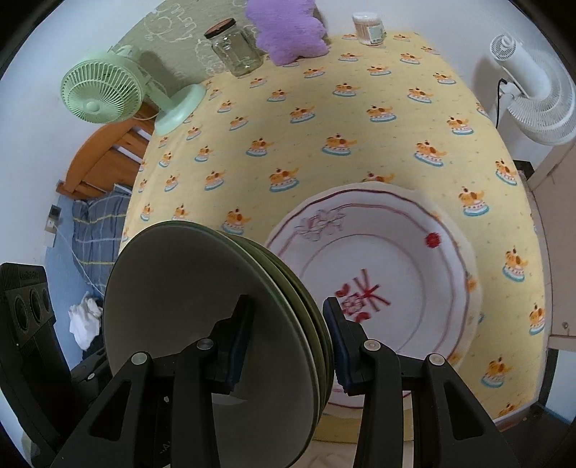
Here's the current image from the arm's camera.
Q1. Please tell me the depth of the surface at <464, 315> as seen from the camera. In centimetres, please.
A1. Roughly 12.3 centimetres from the viewpoint.

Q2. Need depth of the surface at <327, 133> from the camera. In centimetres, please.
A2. The depth is 26.2 centimetres.

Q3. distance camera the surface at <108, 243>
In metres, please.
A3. I'd say 0.773 metres.

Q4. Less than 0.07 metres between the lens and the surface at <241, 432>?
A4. no

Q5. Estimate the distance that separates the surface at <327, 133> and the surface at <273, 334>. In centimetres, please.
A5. Approximately 25.6 centimetres.

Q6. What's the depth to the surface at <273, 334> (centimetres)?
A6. I'd estimate 10.5 centimetres.

